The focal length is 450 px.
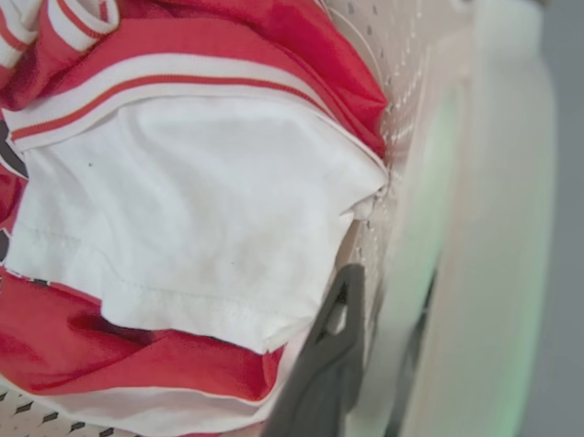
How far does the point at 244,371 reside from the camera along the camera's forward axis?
0.592ft

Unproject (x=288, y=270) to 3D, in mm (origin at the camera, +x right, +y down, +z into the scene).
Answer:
(-1, 20, 173)

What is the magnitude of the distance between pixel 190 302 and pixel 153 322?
17mm

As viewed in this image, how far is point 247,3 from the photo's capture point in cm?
18.7

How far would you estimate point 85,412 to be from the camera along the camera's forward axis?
0.192 m

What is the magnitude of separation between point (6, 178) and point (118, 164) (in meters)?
0.058

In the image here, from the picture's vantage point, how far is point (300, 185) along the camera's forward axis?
17.1 cm

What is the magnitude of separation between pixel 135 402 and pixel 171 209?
0.257 feet

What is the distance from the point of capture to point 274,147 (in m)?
0.170

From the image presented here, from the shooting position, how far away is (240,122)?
0.561 ft

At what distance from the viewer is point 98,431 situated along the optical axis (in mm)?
194

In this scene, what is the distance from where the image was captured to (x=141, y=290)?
7.08 inches

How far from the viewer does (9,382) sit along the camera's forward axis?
20.3 centimetres

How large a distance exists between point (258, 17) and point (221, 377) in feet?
0.461

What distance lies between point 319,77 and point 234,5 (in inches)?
1.74

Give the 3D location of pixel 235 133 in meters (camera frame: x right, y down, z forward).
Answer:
(-0.020, -0.031, 0.173)

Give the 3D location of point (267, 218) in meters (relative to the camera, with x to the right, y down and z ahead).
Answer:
(-0.009, 0.000, 0.175)

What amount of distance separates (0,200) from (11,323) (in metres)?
0.052
